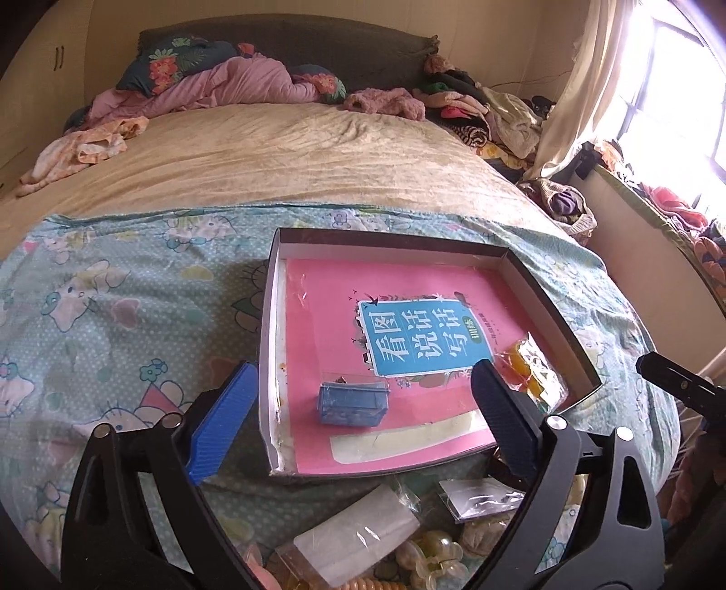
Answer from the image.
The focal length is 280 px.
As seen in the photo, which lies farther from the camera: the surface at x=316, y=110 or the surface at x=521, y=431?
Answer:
The surface at x=316, y=110
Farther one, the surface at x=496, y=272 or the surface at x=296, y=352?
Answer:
The surface at x=496, y=272
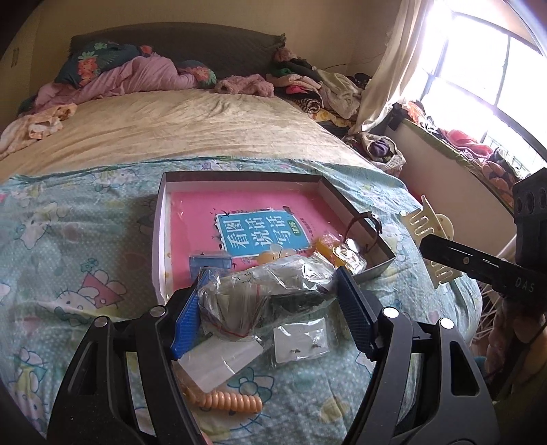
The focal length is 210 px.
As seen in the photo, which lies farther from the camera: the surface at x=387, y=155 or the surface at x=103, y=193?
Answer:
The surface at x=387, y=155
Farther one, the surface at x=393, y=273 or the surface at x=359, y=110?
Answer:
The surface at x=359, y=110
